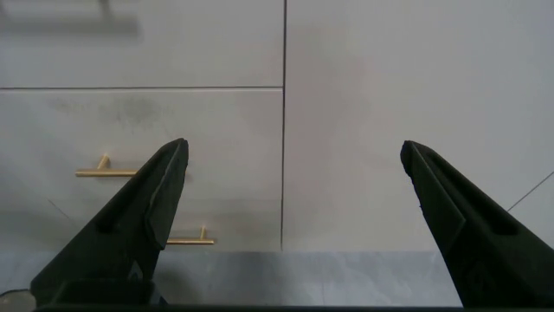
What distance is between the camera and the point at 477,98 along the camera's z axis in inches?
14.09

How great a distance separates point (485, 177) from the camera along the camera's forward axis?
48.0cm

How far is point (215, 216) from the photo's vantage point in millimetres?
578

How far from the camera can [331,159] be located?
442 millimetres

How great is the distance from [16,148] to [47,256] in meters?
0.529

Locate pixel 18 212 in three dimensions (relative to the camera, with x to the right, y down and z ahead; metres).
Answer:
(-0.529, 0.121, 0.577)

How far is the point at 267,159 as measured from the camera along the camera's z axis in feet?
1.452

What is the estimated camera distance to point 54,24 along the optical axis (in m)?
0.272

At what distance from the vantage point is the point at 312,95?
354mm

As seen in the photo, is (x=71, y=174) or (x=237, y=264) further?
(x=237, y=264)

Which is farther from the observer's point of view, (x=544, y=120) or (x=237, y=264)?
(x=237, y=264)

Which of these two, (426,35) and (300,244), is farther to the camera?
(300,244)

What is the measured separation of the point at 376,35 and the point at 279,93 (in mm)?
124

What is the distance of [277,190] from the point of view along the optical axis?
50.6 centimetres

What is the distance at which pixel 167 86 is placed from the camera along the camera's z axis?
334mm

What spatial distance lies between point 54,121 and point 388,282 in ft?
2.475

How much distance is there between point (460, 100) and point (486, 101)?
1.35 inches

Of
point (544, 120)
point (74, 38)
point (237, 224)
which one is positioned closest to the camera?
point (74, 38)

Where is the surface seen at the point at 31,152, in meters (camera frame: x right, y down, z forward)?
(-0.364, -0.003, 0.418)

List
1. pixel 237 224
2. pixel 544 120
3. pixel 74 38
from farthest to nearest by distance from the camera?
pixel 237 224 → pixel 544 120 → pixel 74 38

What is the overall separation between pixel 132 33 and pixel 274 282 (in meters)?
0.631

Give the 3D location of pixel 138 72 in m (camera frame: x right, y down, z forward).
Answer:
(-0.154, -0.092, 0.318)

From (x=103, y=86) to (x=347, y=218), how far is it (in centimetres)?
47.3
